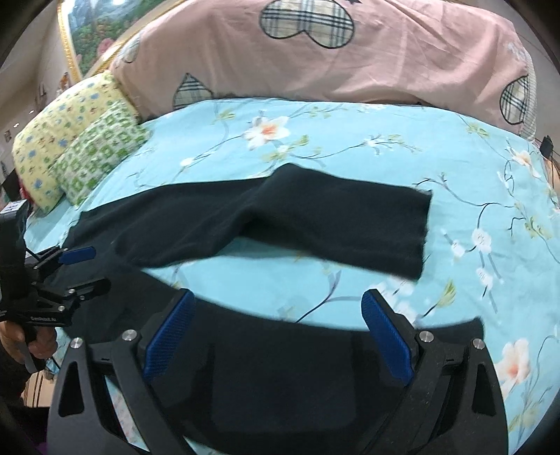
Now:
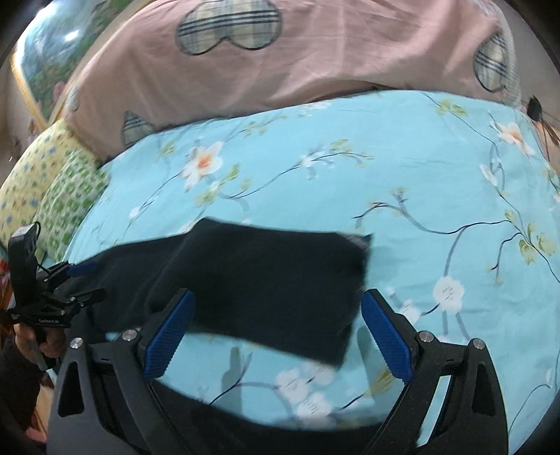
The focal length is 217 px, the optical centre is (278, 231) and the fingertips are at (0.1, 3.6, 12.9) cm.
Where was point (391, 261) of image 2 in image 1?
[441, 214]
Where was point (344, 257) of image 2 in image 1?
[416, 202]
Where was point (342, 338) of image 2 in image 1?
[418, 257]
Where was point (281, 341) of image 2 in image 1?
[366, 260]
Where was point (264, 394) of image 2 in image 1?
[353, 306]
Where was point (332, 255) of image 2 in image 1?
[406, 201]
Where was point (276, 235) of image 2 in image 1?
[359, 184]
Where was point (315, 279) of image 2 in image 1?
[394, 215]
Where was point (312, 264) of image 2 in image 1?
[390, 204]
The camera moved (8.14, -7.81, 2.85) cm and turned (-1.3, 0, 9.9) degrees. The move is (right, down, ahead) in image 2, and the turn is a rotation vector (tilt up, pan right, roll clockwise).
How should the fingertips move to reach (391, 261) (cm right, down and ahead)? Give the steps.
Same point in image 1: (441, 214)
Lens distortion: too large to triangulate
Estimated depth ≈ 15.8 cm
Right of the camera ≈ 9.3 cm
Down from the camera ≈ 2.5 cm
From the fingertips = (right, down, depth) - fingertips = (9.3, 2.5, 15.8) - (0.1, 3.6, 12.9) = (9.2, -1.1, 2.9) cm
Between the fingers? no
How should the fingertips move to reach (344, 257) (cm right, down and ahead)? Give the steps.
Same point in image 1: (416, 202)
Lens distortion: too large to triangulate
Estimated depth ≈ 15.9 cm
Right of the camera ≈ 5.1 cm
Down from the camera ≈ 2.0 cm
From the fingertips = (right, down, depth) - fingertips = (5.1, 2.0, 15.9) - (0.1, 3.6, 12.9) = (5.0, -1.6, 3.0) cm
Between the fingers? no
